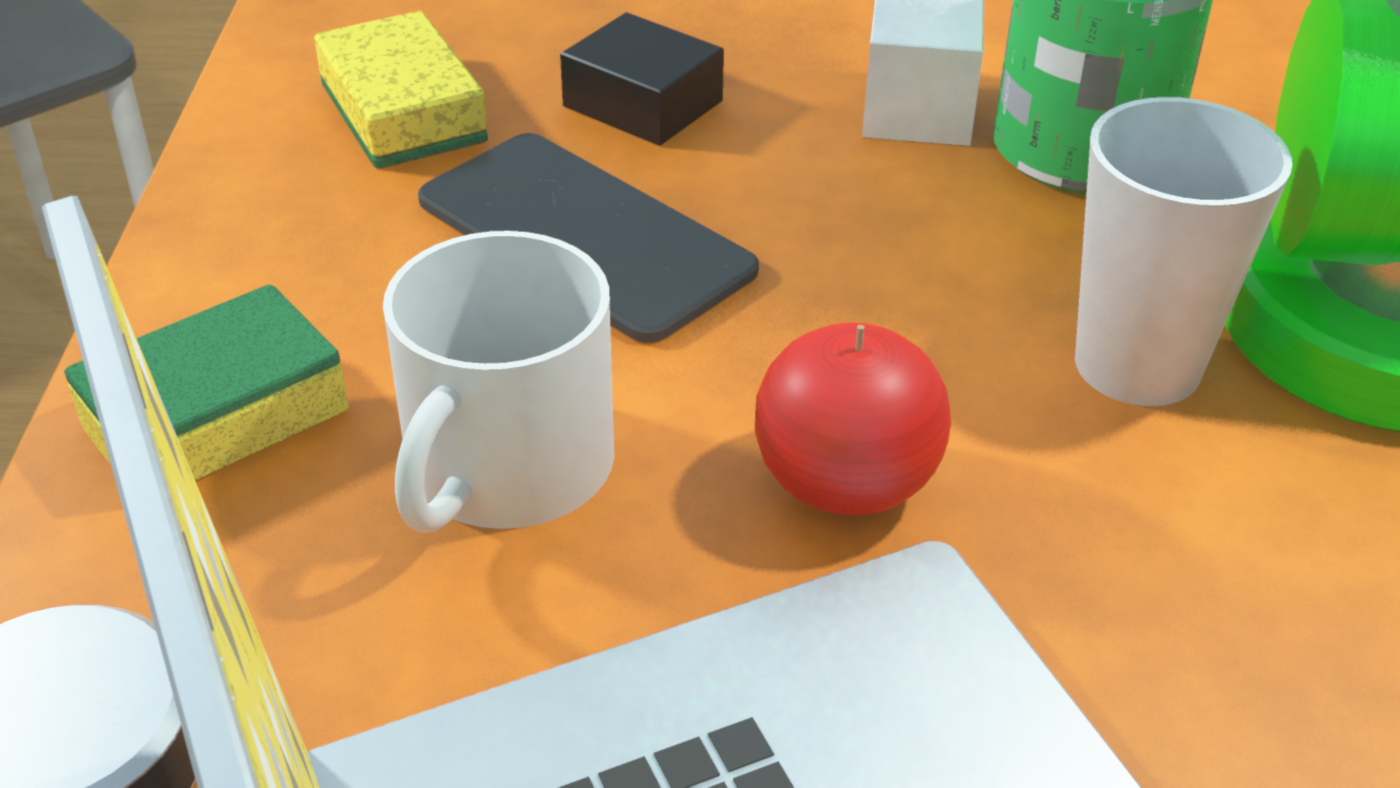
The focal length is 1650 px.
- the cup located at column 1169, row 244 depth (from camera) (mm): 609
- viewer distance to the box located at column 642, row 77 (mm): 802
- range to the phone located at column 602, row 221 (mm): 751
- how much farther the spot at pixel column 1050, row 167 is than the spot at pixel column 1223, row 599 (mm): 184
- the sponge located at column 401, row 89 range from camera (mm): 795
- depth to the spot at pixel column 1243, row 238 (mm): 611
- Euclidean the phone located at column 602, row 221–the sponge located at column 401, row 89 (mm): 128
